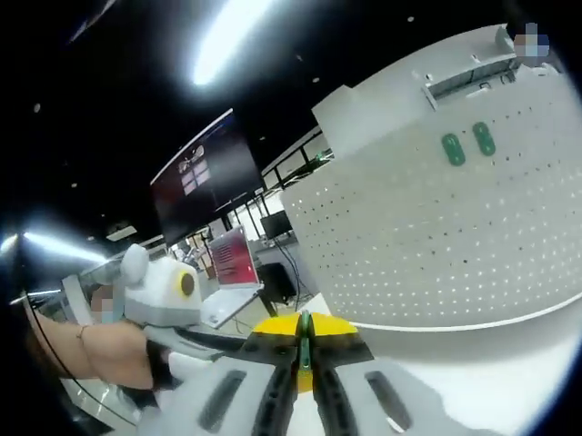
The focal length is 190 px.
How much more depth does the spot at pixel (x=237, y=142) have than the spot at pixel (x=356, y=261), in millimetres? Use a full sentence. Seen from the camera, the spot at pixel (x=237, y=142) lies further off than the spot at pixel (x=356, y=261) by about 239 millimetres.
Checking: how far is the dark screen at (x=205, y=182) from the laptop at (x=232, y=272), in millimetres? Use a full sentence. The straight-line distance between the dark screen at (x=205, y=182) and the laptop at (x=232, y=272) is 401 millimetres.
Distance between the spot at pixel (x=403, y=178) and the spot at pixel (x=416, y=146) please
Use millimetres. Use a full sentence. The Euclidean distance from the spot at pixel (x=403, y=178) to the spot at pixel (x=416, y=146) measures 52 millimetres.
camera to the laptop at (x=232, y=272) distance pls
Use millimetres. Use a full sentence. From the lens, the laptop at (x=232, y=272) is about 785 millimetres away.
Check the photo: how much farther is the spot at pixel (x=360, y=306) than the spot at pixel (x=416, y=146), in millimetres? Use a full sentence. From the camera, the spot at pixel (x=360, y=306) is more distant than the spot at pixel (x=416, y=146) by 174 millimetres.
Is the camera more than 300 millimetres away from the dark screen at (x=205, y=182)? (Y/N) Y
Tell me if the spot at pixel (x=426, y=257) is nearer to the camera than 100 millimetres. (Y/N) N
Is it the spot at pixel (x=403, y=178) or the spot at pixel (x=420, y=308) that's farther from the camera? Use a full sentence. Of the spot at pixel (x=403, y=178) and the spot at pixel (x=420, y=308), the one farther from the camera is the spot at pixel (x=420, y=308).
